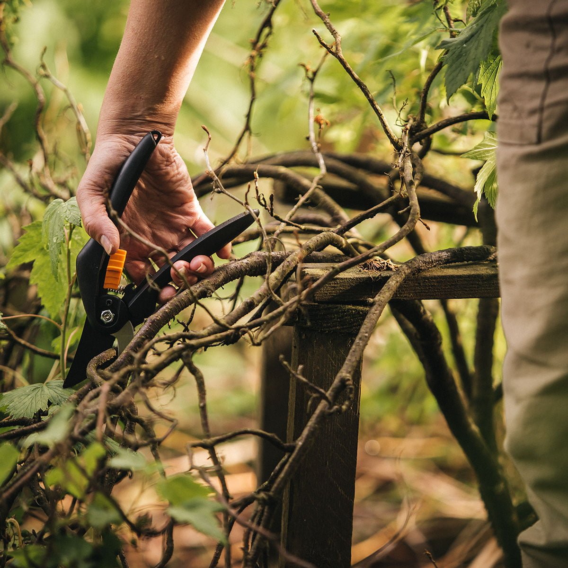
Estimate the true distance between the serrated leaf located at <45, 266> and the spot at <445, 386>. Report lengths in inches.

14.5 inches

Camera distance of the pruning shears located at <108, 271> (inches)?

22.5 inches

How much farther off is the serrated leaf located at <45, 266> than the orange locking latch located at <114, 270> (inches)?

3.7 inches

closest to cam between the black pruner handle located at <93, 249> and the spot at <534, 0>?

the spot at <534, 0>

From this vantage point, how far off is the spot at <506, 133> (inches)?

17.4 inches

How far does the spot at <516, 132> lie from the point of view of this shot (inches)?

17.2 inches

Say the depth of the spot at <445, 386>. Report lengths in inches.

28.1 inches

